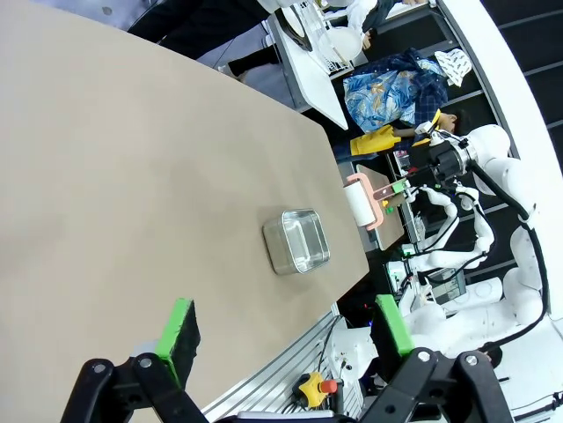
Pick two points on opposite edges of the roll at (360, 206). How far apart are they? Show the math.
Physical size ≈ 10.0 cm
Endpoints: (352, 184), (368, 224)
Size in the image = √((368 - 352)² + (224 - 184)²) = 43 px
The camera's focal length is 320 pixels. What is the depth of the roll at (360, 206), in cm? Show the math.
Depth = focal length × physical size / size in the image = 320 × 10.0 / 43 = 74.4 cm
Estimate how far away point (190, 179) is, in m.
0.489
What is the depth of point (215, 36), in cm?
106.7
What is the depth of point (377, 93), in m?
1.727
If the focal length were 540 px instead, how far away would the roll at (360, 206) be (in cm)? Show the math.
Depth = focal length × physical size / size in the image = 540 × 10.0 / 43 = 125.6 cm
